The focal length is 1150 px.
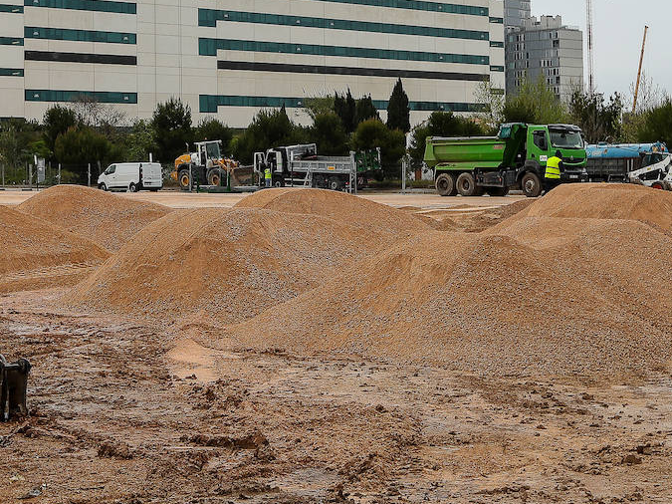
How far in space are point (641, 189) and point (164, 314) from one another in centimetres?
961

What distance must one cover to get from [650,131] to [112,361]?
55.4 meters

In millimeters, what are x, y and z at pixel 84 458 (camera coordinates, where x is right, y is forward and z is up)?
(-1841, 8300, -1511)

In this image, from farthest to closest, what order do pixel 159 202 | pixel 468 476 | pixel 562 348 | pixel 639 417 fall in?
pixel 159 202
pixel 562 348
pixel 639 417
pixel 468 476

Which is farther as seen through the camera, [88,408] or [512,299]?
[512,299]

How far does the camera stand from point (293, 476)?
796 centimetres

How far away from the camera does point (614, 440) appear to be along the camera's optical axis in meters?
9.21

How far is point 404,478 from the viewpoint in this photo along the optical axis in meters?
7.97

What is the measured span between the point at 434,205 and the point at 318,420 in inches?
1316

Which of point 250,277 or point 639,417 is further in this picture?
point 250,277

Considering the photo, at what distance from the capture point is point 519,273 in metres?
13.3

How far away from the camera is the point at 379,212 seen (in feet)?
78.7

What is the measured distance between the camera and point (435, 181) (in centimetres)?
5280

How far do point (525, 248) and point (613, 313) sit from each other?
1.26m

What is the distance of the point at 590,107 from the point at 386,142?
623 inches

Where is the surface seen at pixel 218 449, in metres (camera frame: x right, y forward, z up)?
(-0.90, 8.71, -1.50)

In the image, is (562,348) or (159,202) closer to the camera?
(562,348)

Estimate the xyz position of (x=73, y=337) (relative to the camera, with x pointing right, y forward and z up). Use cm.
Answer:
(-337, 1451, -109)

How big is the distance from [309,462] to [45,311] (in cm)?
945

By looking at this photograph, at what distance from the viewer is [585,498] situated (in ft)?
24.5

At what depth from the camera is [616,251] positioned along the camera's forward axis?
15197 millimetres

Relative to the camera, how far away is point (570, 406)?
1058cm

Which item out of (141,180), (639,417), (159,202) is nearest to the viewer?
(639,417)
